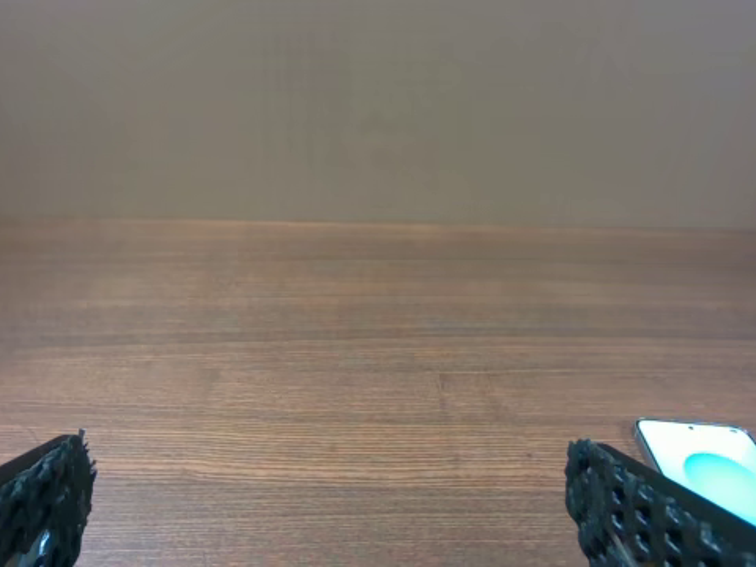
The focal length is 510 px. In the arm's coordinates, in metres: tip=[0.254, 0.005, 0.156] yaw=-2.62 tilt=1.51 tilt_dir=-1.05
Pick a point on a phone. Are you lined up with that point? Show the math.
Phone: at (707, 455)
Spot straight below the gripper: below the picture
Gap right in the picture ≈ 0.230 m
Gap up in the picture ≈ 0.152 m
Picture right, in the arm's axes = (cos(yaw), sin(yaw)) = (cos(-2.62), sin(-2.62)) = (-0.867, -0.498)
Picture up, in the arm's axes = (-sin(yaw), cos(yaw)) = (0.498, -0.867)
Move = gap right · picture right + gap up · picture up = 0.230 · (-0.867, -0.498) + 0.152 · (0.498, -0.867) = (-0.124, -0.246) m
New position = tip + move = (0.254, 0.005) + (-0.124, -0.246) = (0.130, -0.241) m
Distance to move = √((-0.124)² + (-0.246)²) = 0.275 m
Lined up (within 0.02 m)? 0.275 ≥ 0.02, so no
